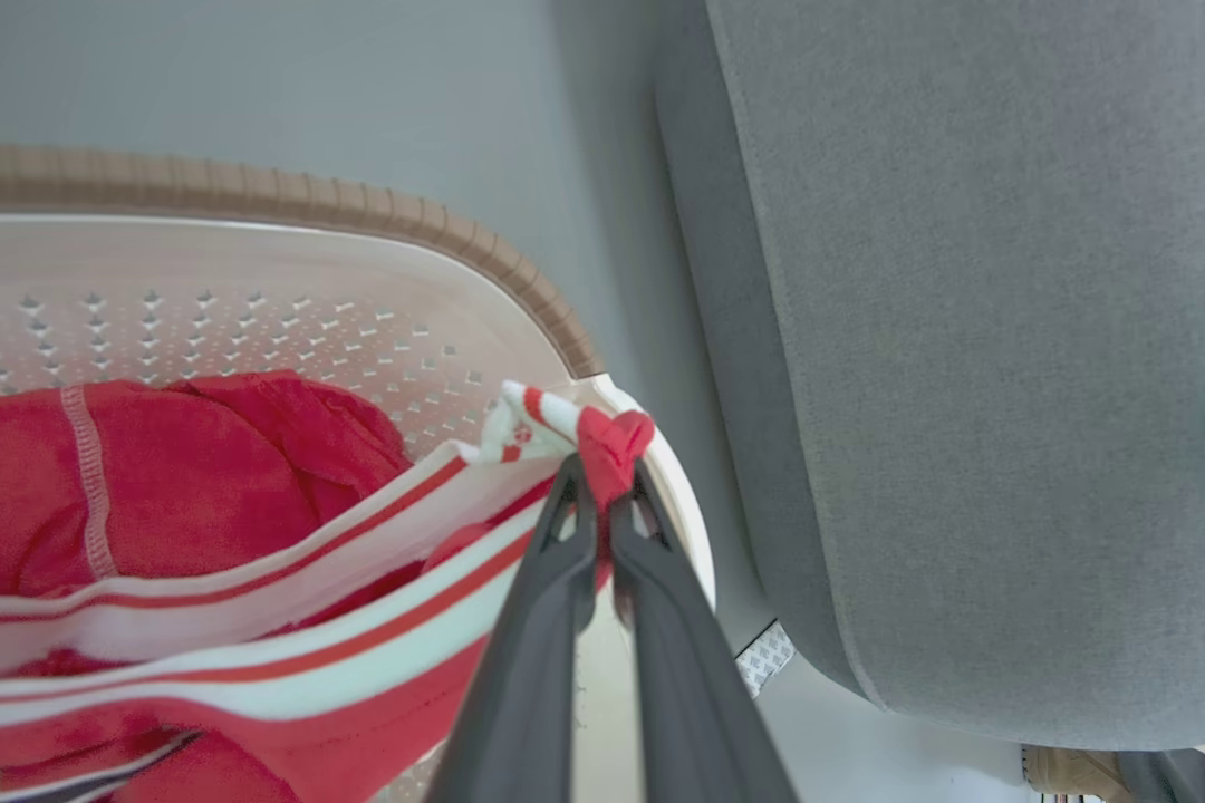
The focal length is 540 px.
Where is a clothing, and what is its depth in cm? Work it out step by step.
Pixel: (210, 481)
Endpoints: (122, 381), (150, 577)
Size in the image = √((150 - 122)² + (577 - 381)²) = 198 px
Physical size ≈ 6.9 cm
Distance = focal length × physical size / size in the image = 540 × 6.9 / 198 = 18.8 cm
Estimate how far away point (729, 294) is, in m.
0.367
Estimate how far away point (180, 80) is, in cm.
24.8
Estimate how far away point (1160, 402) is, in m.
0.233
